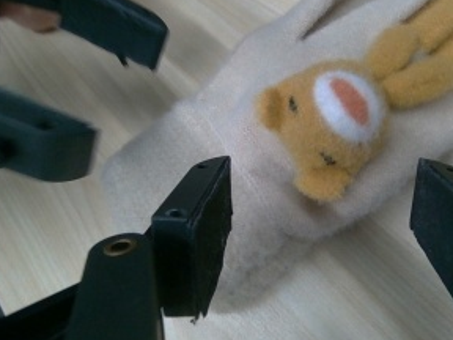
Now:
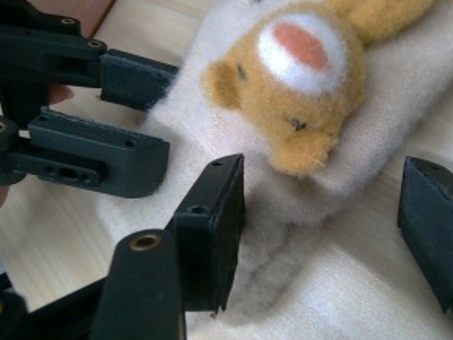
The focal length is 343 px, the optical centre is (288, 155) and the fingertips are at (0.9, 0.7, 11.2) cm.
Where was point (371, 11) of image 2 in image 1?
[400, 85]
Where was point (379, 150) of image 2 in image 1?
[380, 194]
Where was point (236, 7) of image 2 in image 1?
[283, 39]
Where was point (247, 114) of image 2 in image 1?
[286, 138]
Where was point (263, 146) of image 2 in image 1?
[291, 168]
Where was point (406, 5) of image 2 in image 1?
[428, 89]
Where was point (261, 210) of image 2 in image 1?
[270, 220]
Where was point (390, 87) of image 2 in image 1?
[400, 147]
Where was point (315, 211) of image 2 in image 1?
[317, 231]
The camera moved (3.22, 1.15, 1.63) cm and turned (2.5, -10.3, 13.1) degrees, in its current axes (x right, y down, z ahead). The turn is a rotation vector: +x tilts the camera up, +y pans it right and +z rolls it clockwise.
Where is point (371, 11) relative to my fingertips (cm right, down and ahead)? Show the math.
Match in image 1: (400, 85)
Lens distortion: small
With the camera's turn undone = (400, 85) rotated by (-2.5, 10.3, -13.1) degrees = (452, 63)
Shift in x = 452 − 371 = 81 px
Pixels from centre = 452 − 288 = 164 px
Depth = (focal length × move right − pixels from centre × move ahead) ÷ shift = (343 × 3.22 − 164 × 1.63) ÷ 81 = (1104.46 − 267.32) ÷ 81 = 837.14 ÷ 81 = 10.3 cm
Right of the camera = (x − centre x) × depth ÷ focal length = (371 − 288) × 10.3 ÷ 343 = 2.5 cm
Down from the camera = (y − centre y) × depth ÷ focal length = (11 − 155) × 10.3 ÷ 343 = -4.3 cm
From the fingertips = (right, down, depth) − fingertips = (2.5, -4.3, 10.3) − (0.9, 0.7, 11.2) = (1.6, -5.0, -0.9) cm
Would the fingertips close on that exact spot? no
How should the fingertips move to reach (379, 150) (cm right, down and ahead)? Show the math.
Match in image 1: (380, 194)
Lens distortion: small
With the camera's turn undone = (380, 194) rotated by (-2.5, 10.3, -13.1) degrees = (459, 181)
Shift in x = 459 − 379 = 80 px
Pixels from centre = 459 − 288 = 171 px
Depth = (focal length × move right − pixels from centre × move ahead) ÷ shift = (343 × 3.22 − 171 × 1.63) ÷ 80 = (1104.46 − 278.73) ÷ 80 = 825.73 ÷ 80 = 10.3 cm
Right of the camera = (x − centre x) × depth ÷ focal length = (379 − 288) × 10.3 ÷ 343 = 2.7 cm
Down from the camera = (y − centre y) × depth ÷ focal length = (150 − 155) × 10.3 ÷ 343 = -0.2 cm
From the fingertips = (right, down, depth) − fingertips = (2.7, -0.2, 10.3) − (0.9, 0.7, 11.2) = (1.8, -0.9, -0.9) cm
Would the fingertips close on that exact spot? maybe
